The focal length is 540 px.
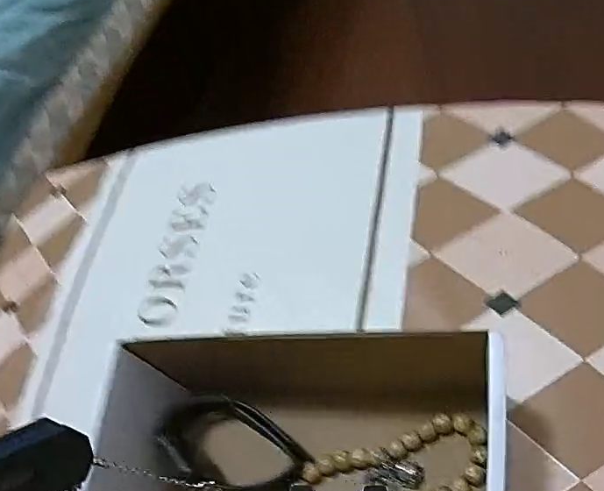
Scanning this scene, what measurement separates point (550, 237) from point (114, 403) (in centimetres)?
24.5

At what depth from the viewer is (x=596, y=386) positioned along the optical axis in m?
0.23

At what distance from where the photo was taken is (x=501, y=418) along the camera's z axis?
0.556 ft

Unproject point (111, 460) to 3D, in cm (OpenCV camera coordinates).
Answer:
(-9.2, 9.7, 23.0)

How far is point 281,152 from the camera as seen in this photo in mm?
391

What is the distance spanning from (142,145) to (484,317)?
115.2cm

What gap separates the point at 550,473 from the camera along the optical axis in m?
0.21

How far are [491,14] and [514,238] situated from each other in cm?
107.2

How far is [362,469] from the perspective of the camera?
0.24 metres

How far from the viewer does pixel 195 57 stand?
1.43 metres

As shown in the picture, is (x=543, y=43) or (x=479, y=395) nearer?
(x=479, y=395)

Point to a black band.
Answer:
(223,456)

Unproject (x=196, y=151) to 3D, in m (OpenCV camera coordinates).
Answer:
(-0.084, -0.078, 0.430)

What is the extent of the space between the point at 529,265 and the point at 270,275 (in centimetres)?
15.3

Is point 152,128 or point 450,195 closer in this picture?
point 450,195

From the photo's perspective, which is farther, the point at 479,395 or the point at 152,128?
the point at 152,128

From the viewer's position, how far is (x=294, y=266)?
0.33m

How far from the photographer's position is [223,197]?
1.264ft

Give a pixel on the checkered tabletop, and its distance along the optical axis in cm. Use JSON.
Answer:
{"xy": [586, 329], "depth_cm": 24.4}
